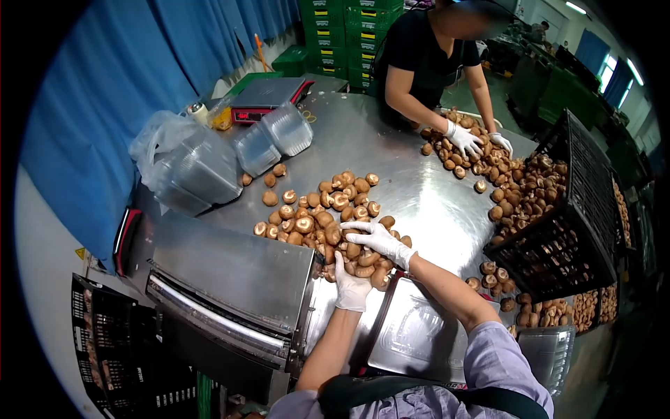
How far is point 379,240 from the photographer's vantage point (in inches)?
17.39

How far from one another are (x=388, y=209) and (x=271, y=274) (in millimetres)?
392

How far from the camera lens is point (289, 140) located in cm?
68.2

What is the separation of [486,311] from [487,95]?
82.1 centimetres

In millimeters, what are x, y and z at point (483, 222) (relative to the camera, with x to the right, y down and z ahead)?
(469, 26, 603)

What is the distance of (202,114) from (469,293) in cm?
117.4

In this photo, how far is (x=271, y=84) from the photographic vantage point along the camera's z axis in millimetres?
795

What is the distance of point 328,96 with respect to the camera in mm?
869

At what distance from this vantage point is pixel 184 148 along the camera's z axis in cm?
56.7

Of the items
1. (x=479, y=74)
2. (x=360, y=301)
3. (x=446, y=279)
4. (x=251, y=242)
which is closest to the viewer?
(x=446, y=279)

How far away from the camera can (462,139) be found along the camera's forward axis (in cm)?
62.5

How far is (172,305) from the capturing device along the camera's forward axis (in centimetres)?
39.4

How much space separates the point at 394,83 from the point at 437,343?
746 millimetres

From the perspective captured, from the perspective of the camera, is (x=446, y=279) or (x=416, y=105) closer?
(x=446, y=279)

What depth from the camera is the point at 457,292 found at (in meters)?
0.33

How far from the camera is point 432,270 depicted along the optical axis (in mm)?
380

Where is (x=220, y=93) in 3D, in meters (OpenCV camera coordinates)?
(-1.040, -1.024, 1.389)

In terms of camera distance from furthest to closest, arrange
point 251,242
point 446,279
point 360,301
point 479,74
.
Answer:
point 479,74 → point 251,242 → point 360,301 → point 446,279

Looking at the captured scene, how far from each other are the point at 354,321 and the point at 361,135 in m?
0.63

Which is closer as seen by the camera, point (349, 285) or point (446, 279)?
point (446, 279)

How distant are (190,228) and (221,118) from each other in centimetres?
60.6

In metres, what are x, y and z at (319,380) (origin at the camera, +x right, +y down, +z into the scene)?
(-0.044, 0.315, 0.318)

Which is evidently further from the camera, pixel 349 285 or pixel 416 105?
pixel 416 105
